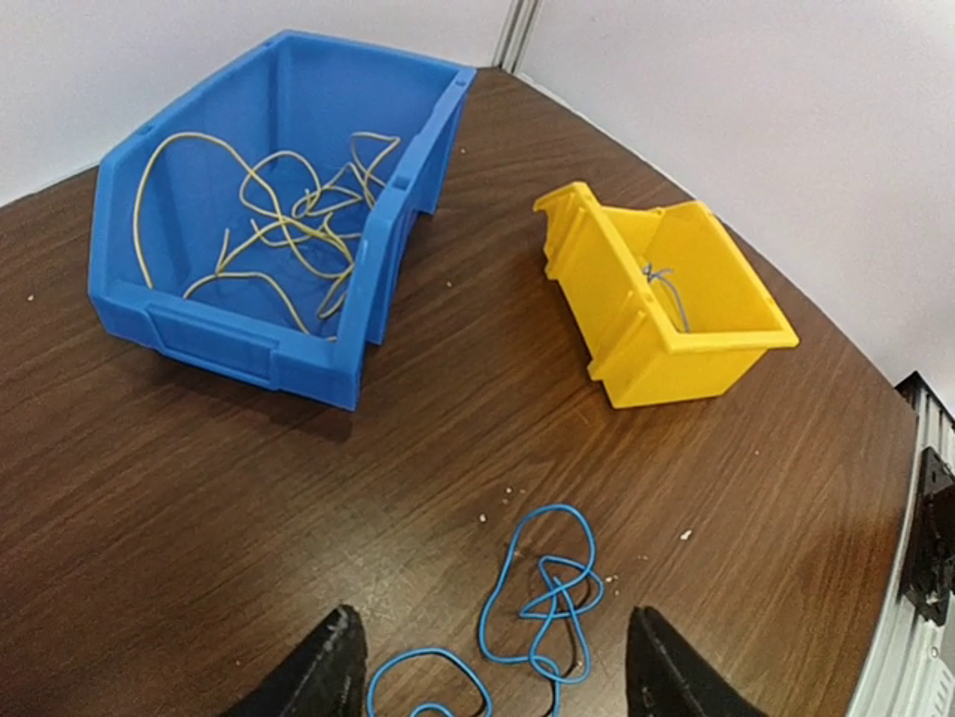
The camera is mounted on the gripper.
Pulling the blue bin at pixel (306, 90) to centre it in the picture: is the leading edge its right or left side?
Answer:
right
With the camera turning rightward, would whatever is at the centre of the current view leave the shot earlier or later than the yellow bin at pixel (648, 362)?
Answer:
earlier
